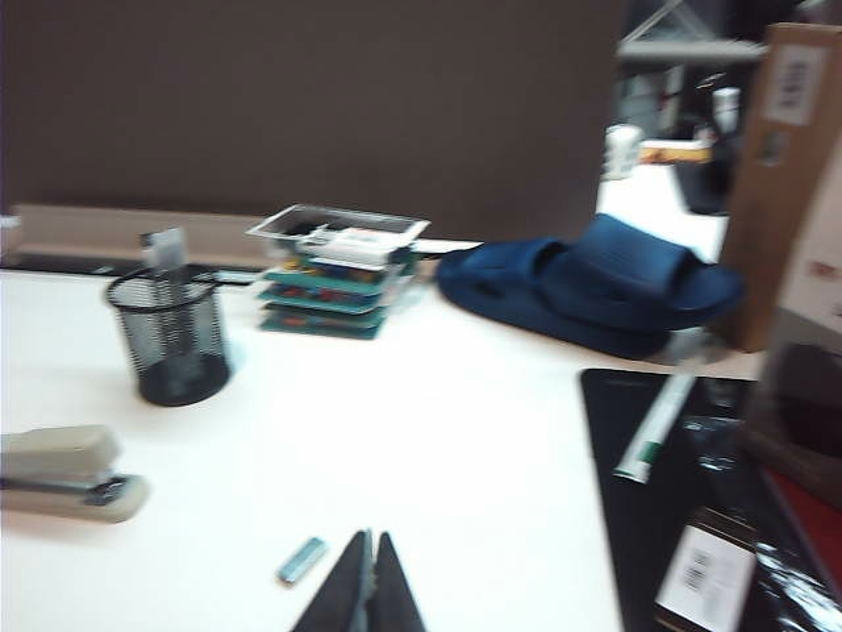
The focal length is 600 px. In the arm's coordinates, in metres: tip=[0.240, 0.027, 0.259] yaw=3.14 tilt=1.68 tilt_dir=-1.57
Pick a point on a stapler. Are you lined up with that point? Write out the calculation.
Stapler: pixel (57, 468)
Where the gripper would land, going straight down: below the picture
Gap right in the picture: about -0.243 m
Gap up in the picture: about 0.241 m
Picture right, in the arm's axes = (cos(yaw), sin(yaw)) = (cos(3.14), sin(3.14)) = (-1.000, 0.002)
Picture up, in the arm's axes = (-sin(yaw), cos(yaw)) = (-0.002, -1.000)
Move = gap right * picture right + gap up * picture up = -0.243 * (-1.000, 0.002) + 0.241 * (-0.002, -1.000) = (0.243, -0.241) m
Target = tip + move = (0.240, 0.027) + (0.243, -0.241) = (0.483, -0.214) m
Length of the move = sqrt(0.243^2 + (-0.241)^2) = 0.342 m
Lined up (within 0.02 m)? 0.342 >= 0.02, so no
